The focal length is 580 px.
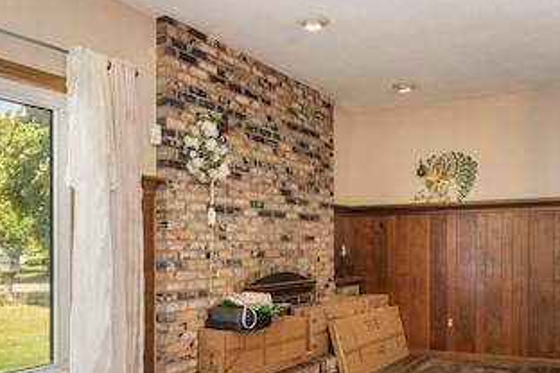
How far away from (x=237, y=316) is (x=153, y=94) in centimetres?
168

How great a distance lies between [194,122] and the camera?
14.6 feet

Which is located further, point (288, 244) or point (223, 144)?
point (288, 244)

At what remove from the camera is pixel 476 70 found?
5464mm

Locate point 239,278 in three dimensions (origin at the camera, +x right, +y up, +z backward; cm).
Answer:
(-33, -78, -480)

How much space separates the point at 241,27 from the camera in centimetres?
449

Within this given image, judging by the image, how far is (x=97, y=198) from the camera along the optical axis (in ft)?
11.3

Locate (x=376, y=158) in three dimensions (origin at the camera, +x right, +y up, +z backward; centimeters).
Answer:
(118, 32, -708)

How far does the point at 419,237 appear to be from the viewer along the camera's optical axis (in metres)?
6.70

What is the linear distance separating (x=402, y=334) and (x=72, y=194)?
427cm

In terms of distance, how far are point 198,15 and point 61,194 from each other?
161 centimetres

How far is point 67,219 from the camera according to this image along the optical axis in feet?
11.6

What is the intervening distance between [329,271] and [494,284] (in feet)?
5.99

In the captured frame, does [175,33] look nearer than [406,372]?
Yes

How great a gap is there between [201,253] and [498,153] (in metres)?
3.63

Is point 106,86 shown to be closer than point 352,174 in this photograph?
Yes

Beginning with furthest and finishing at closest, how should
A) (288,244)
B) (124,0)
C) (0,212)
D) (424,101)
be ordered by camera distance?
(424,101) → (288,244) → (124,0) → (0,212)

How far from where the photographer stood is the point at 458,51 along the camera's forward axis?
16.2ft

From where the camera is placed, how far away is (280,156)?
18.2 ft

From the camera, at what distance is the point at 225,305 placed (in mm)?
4282

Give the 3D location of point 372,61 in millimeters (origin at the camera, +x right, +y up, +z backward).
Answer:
(823, 1079, -5242)

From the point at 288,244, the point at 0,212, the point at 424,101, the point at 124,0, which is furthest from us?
the point at 424,101

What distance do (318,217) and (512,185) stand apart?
212 cm
